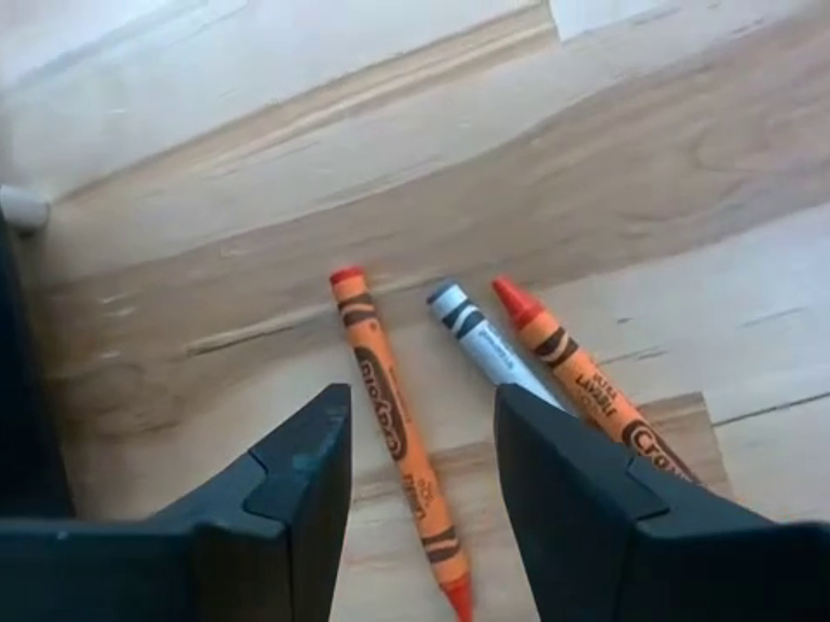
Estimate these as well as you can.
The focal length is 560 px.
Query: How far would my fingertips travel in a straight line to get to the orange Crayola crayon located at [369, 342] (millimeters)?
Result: approx. 35 millimeters
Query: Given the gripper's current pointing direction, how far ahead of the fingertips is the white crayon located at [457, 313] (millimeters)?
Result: approx. 31 millimeters
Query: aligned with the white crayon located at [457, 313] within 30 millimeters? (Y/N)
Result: Y
